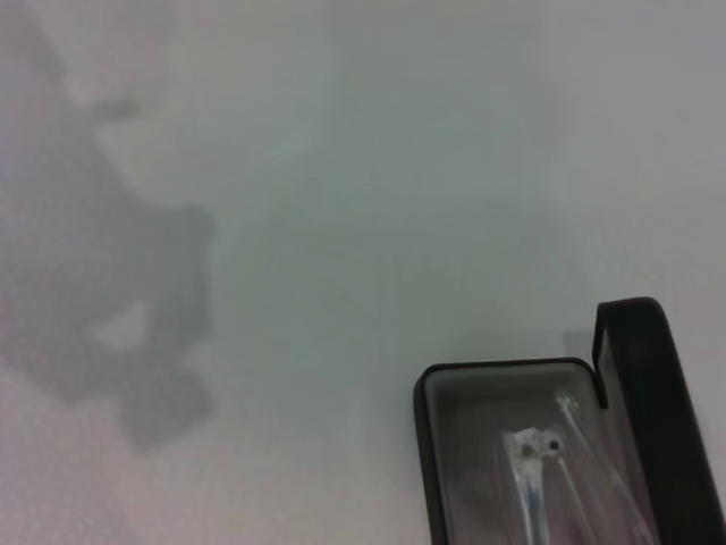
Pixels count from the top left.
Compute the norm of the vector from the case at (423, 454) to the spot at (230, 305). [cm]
Roughly 9.1 cm.

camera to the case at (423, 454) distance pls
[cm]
Roughly 24.5 cm.

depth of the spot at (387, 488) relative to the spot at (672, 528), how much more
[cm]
Roughly 5.6 cm.

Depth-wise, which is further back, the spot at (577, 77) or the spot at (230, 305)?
The spot at (577, 77).

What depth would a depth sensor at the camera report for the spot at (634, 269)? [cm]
Roughly 30.1 cm.

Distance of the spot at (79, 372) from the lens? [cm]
Roughly 24.3 cm.

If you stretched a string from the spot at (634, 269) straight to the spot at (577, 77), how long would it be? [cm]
Roughly 10.3 cm.

